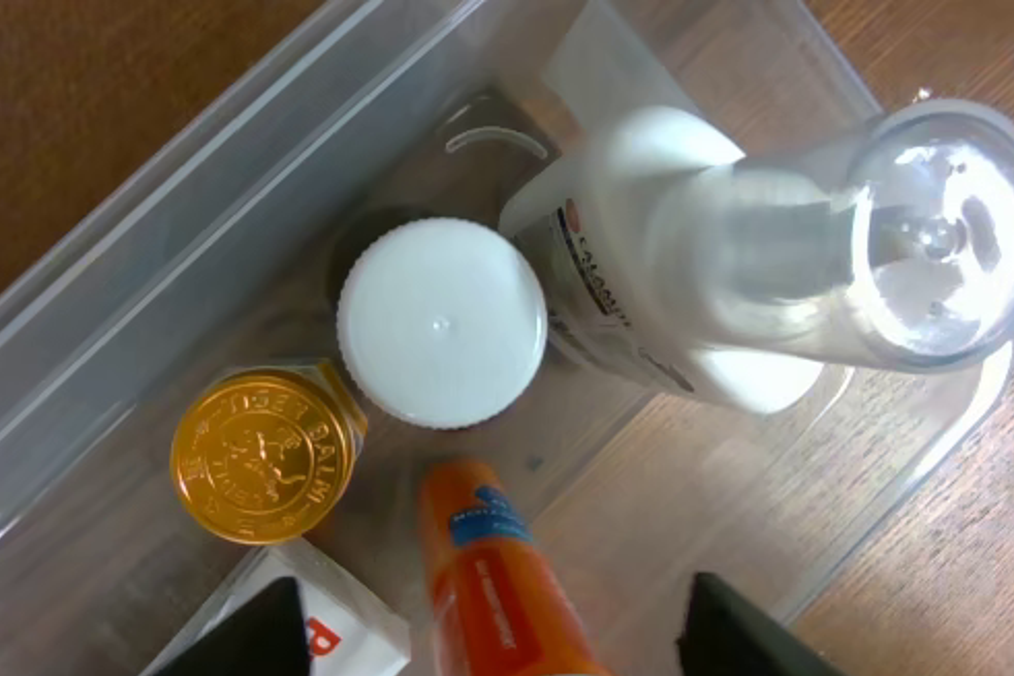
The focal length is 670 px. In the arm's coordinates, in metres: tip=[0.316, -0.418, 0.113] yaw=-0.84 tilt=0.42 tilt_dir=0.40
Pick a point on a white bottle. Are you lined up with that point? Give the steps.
White bottle: at (597, 224)
Spot straight below the gripper: (454, 488)
Offset right in the picture ~ 0.021 m
Offset up in the picture ~ 0.059 m
Picture right, in the arm's axes = (cos(yaw), sin(yaw)) = (cos(-0.84), sin(-0.84)) = (0.667, -0.745)
Picture up, in the arm's axes = (-sin(yaw), cos(yaw)) = (0.745, 0.667)
Move = offset right * picture right + offset up * picture up = 0.021 * (0.667, -0.745) + 0.059 * (0.745, 0.667) = (0.058, 0.024) m
New position = tip + move = (0.316, -0.418) + (0.058, 0.024) = (0.374, -0.394) m
Distance to move = sqrt(0.058**2 + 0.024**2) = 0.063 m
Lined up (within 0.02 m)? 0.063 >= 0.02, so no
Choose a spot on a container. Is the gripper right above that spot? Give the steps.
Container: at (34, 567)
Spot straight below the gripper: (454, 488)
Offset right in the picture ~ -0.122 m
Offset up in the picture ~ -0.031 m
Picture right, in the arm's axes = (cos(yaw), sin(yaw)) = (cos(-0.84), sin(-0.84)) = (0.667, -0.745)
Picture up, in the arm's axes = (-sin(yaw), cos(yaw)) = (0.745, 0.667)
Move = offset right * picture right + offset up * picture up = -0.122 * (0.667, -0.745) + (-0.031) * (0.745, 0.667) = (-0.104, 0.070) m
New position = tip + move = (0.316, -0.418) + (-0.104, 0.070) = (0.212, -0.348) m
Distance to move = sqrt((-0.104)**2 + 0.070**2) = 0.125 m
Lined up (within 0.02 m)? 0.125 >= 0.02, so no
